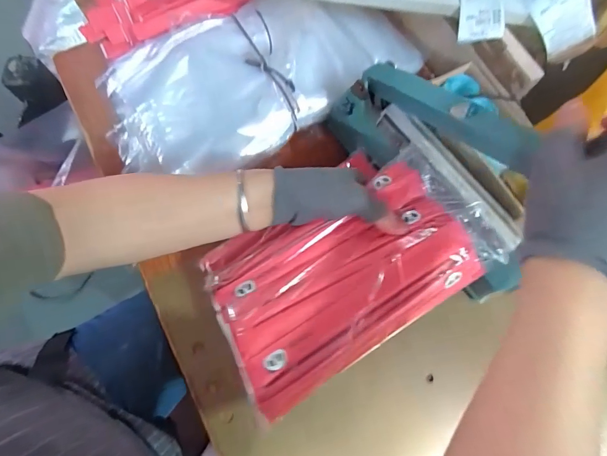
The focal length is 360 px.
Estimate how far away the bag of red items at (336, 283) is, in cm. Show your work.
Opposite edges: (239, 370), (474, 205)
Real span ≈ 27.5 cm
Apparent span = √((474 - 239)² + (370 - 205)²) = 287 px
Depth = focal length × real span / apparent span = 360 × 27.5 / 287 = 34.5 cm
